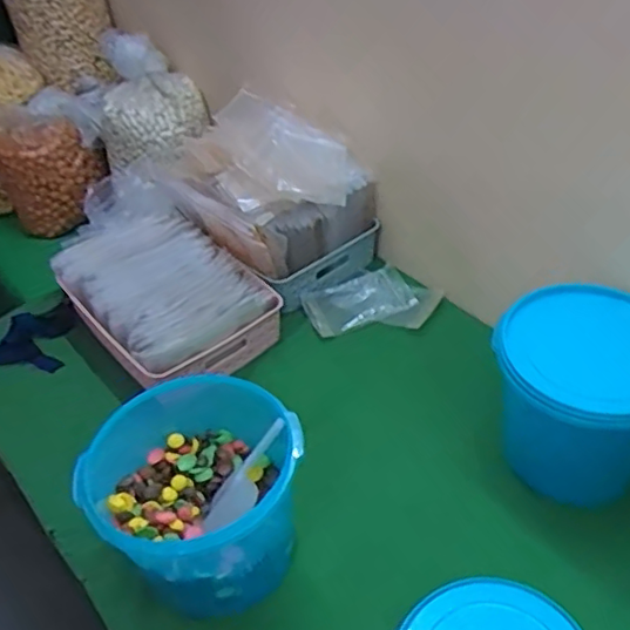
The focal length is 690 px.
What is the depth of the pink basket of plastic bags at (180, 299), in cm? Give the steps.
Edge pixels: (93, 226), (231, 373)
Physical size ~ 30.7 cm
Size in pixels = sqrt((231 - 93)**2 + (373 - 226)**2) = 202 px
Distance = focal length * physical size / size in pixels = 690 * 30.7 / 202 = 104.9 cm
